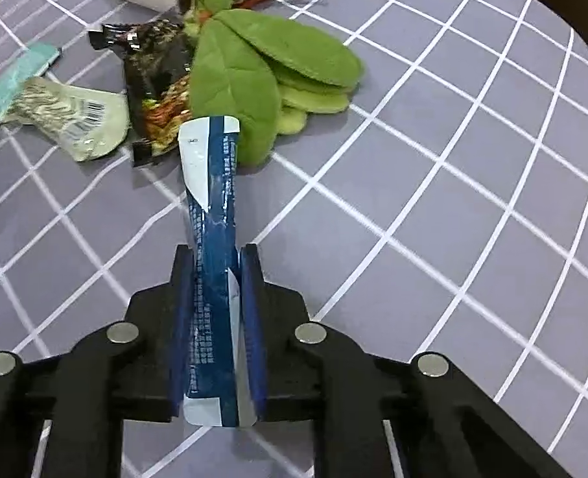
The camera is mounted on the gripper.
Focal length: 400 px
does the surface at (38, 27) sit further than 0.1 meters away from the lens
A. Yes B. No
A. Yes

i need the depth for the surface at (105, 292)
A. 0.352 meters B. 0.134 meters C. 0.217 meters D. 0.082 meters
B. 0.134 meters

Estimate the true distance between the surface at (105, 292) and the surface at (399, 5).
A. 0.197 meters B. 0.106 meters
A. 0.197 meters

For the surface at (87, 346) and the surface at (399, 5), whose distance to the camera is larger?
A. the surface at (87, 346) B. the surface at (399, 5)
B. the surface at (399, 5)

How far does the camera sit from the surface at (441, 320)?
A. 0.070 meters B. 0.127 meters
B. 0.127 meters

What's the depth to the surface at (358, 109)?
A. 0.159 meters B. 0.093 meters
A. 0.159 meters

